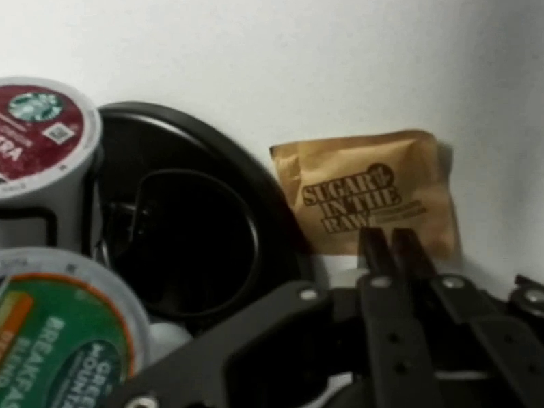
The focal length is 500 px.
For this photo, is point (340, 126) or point (139, 320) closer to the camera? point (139, 320)
Could you estimate how far point (236, 26) is from the camera? (Unit: centimeters) 17.8
I need to know which of point (423, 91) and point (385, 314) is farther from the camera. point (423, 91)
What distance is there between point (385, 314) and point (139, 320)? (Unit: centimeters) 5.5
Distance from point (72, 51) to point (340, 126)? (Unit: centimeters) 12.3
which of point (72, 51) and point (341, 276) does the camera see from farther away point (72, 51)
So how far is point (236, 26) from point (423, 91)? (Unit: centimeters) 6.9
